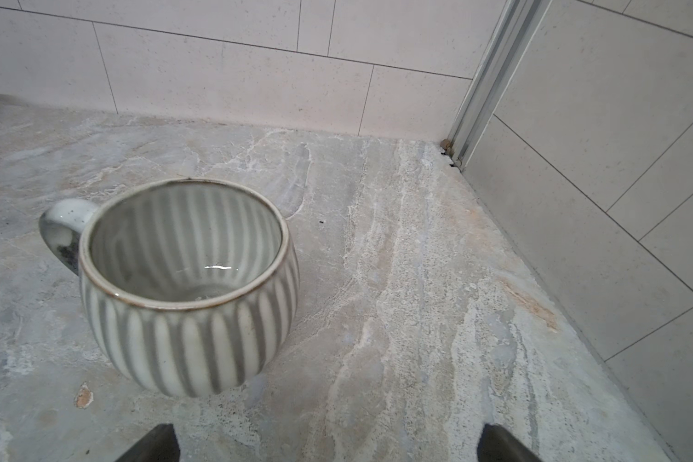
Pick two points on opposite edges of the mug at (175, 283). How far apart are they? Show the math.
Real span ≈ 10.2 cm
Endpoints: (156, 182), (197, 396)
Span in the image = √((197 − 156)² + (396 − 182)²) = 218 px
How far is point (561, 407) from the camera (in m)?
0.20
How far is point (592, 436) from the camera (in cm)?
19.4
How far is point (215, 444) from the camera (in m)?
0.16
